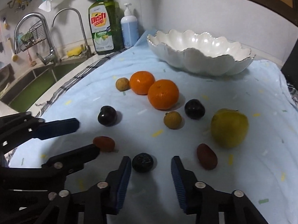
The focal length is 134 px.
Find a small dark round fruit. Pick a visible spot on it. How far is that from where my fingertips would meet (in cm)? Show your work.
Where the fingertips would meet: at (152, 160), depth ≈ 12.9 cm
Small dark round fruit: at (143, 162), depth ≈ 13.1 cm
Ahead = object depth − fingertip depth = 13.1 − 12.9 = 0.2 cm
Right of the fingertips ≈ -0.9 cm
Down from the fingertips ≈ 0.3 cm
Straight-line distance = √(ahead² + right² + down²) = √(0.2² + (-0.9)² + 0.3²) = 1.0 cm
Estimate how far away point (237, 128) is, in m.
0.119
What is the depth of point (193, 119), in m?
0.179
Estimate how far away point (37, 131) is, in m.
0.101
